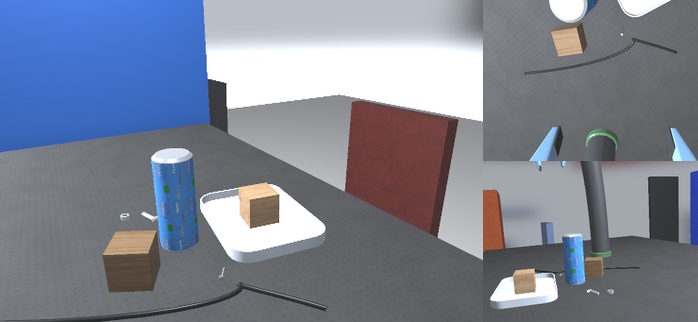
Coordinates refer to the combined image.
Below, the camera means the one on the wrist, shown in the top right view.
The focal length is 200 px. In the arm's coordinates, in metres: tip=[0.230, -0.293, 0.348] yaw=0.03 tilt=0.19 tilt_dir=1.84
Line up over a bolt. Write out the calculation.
Bolt: at (622, 31)
Where the gripper would land: (622, 27)
Gap right in the picture ≈ 0.000 m
Gap up in the picture ≈ -0.008 m
Picture right, in the arm's axes = (cos(yaw), sin(yaw)) = (cos(0.03), sin(0.03)) = (1.000, 0.030)
Picture up, in the arm's axes = (-sin(yaw), cos(yaw)) = (-0.030, 1.000)
Move = gap right × picture right + gap up × picture up = 0.000 × (1.000, 0.030) + (-0.008) × (-0.030, 1.000) = (0.000, -0.008) m
New position = tip + move = (0.230, -0.293) + (0.000, -0.008) = (0.230, -0.301) m
Distance to move = √(0.000² + (-0.008)²) = 0.008 m
Already lined up (within 0.02 m)? 0.008 < 0.02, so yes
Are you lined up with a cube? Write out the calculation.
Cube: at (569, 39)
Where the gripper would land: (622, 27)
Gap right in the picture ≈ -0.099 m
Gap up in the picture ≈ -0.015 m
Picture right, in the arm's axes = (cos(yaw), sin(yaw)) = (cos(0.03), sin(0.03)) = (1.000, 0.030)
Picture up, in the arm's axes = (-sin(yaw), cos(yaw)) = (-0.030, 1.000)
Move = gap right × picture right + gap up × picture up = -0.099 × (1.000, 0.030) + (-0.015) × (-0.030, 1.000) = (-0.099, -0.018) m
New position = tip + move = (0.230, -0.293) + (-0.099, -0.018) = (0.131, -0.311) m
Distance to move = √((-0.099)² + (-0.018)²) = 0.101 m
Lined up (within 0.02 m)? 0.101 ≥ 0.02, so no
